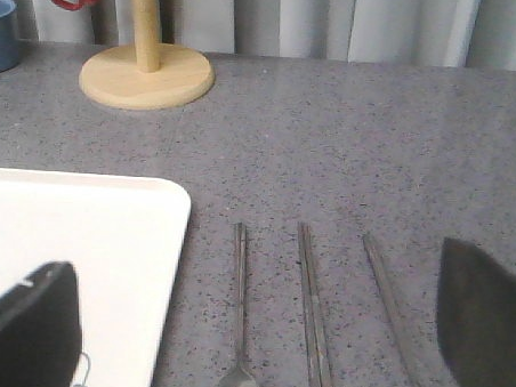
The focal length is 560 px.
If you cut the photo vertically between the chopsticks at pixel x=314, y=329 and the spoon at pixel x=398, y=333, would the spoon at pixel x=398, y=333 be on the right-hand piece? yes
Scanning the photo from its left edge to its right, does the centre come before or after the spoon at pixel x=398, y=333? before
